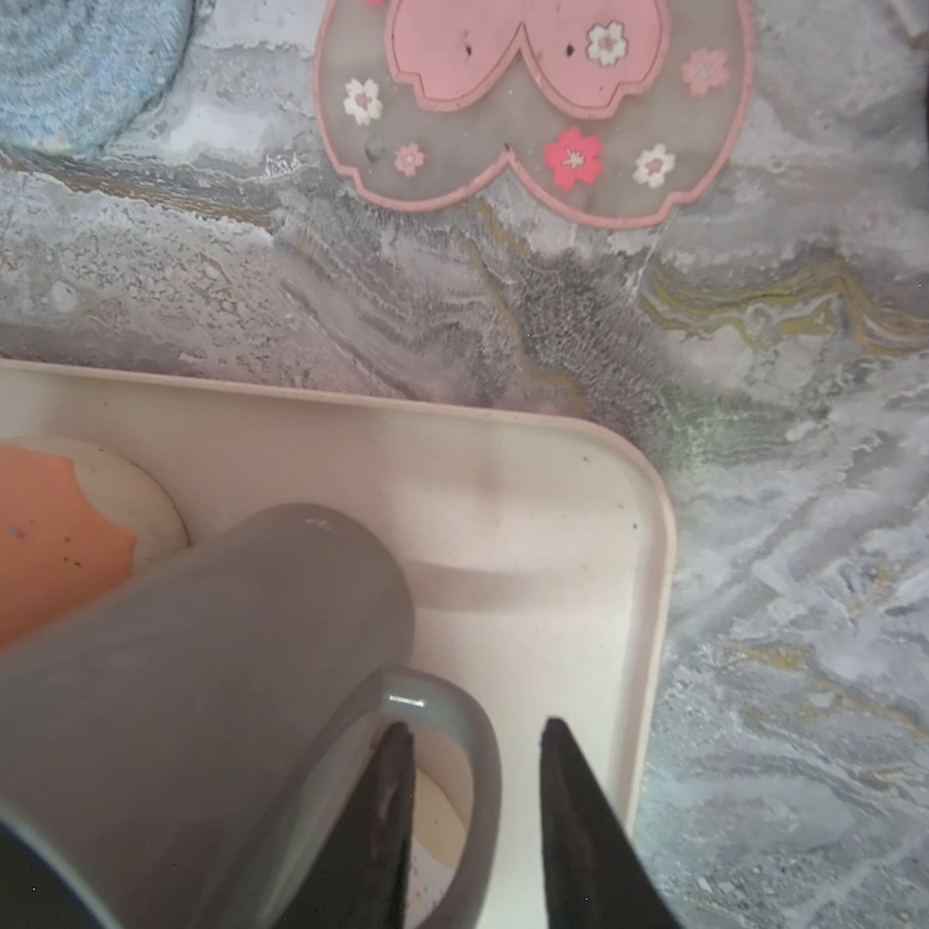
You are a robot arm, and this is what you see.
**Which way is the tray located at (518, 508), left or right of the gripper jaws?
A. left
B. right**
B. right

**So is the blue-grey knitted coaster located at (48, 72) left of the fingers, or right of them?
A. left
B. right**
A. left

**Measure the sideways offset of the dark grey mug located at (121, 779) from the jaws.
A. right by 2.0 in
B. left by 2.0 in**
B. left by 2.0 in

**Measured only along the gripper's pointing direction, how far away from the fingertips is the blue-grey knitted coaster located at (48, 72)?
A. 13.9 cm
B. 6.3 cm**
A. 13.9 cm

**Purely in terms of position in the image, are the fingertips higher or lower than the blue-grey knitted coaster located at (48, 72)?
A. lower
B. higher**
A. lower

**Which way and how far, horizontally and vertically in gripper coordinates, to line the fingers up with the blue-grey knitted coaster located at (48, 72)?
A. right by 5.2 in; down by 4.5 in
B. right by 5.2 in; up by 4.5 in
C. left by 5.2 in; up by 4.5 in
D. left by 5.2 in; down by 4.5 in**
C. left by 5.2 in; up by 4.5 in

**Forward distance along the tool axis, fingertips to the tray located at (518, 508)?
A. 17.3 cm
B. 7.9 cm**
B. 7.9 cm

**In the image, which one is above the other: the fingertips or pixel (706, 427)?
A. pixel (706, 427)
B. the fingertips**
A. pixel (706, 427)

